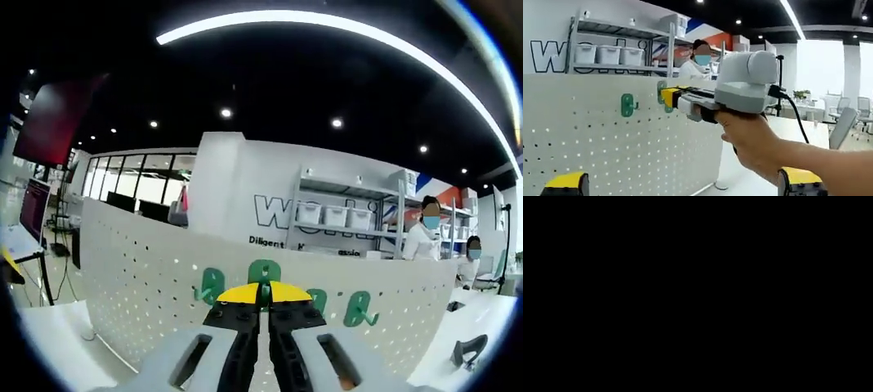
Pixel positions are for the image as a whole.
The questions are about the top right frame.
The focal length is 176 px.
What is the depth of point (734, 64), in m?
0.197
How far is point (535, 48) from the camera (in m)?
1.760
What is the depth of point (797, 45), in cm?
485.9
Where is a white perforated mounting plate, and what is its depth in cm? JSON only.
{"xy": [535, 138], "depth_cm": 20.5}
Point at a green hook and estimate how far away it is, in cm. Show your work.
Pixel: (628, 107)
Endpoints: (630, 93), (630, 116)
Size in pixels = 116 - 93 = 23 px
Actual size ≈ 4.3 cm
Depth = focal length · actual size / size in pixels = 176 · 4.3 / 23 = 32.9 cm
